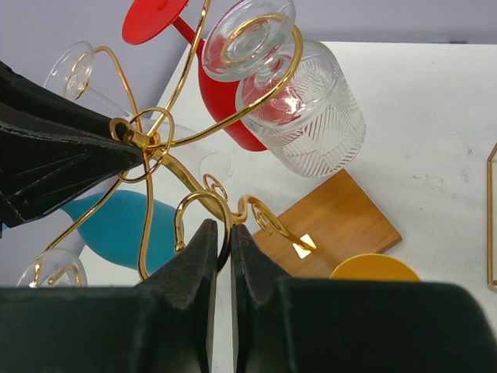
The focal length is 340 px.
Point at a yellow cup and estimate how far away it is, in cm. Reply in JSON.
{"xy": [366, 267], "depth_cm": 28.0}
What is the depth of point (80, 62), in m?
0.286
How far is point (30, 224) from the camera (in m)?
0.658
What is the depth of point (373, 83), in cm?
51.5
